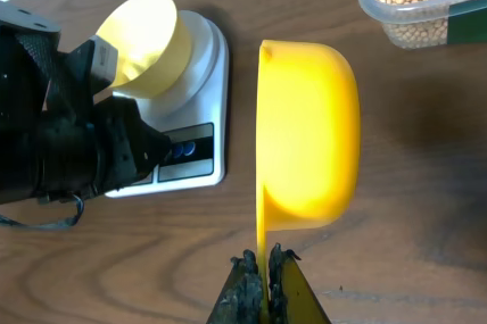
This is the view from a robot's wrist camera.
How long is a straight line from the fingertips to the green label (centimeters)?
Estimated at 30.0cm.
How long is a straight line from the fingertips to the scale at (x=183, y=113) (centimeters)?
Estimated at 31.9cm.
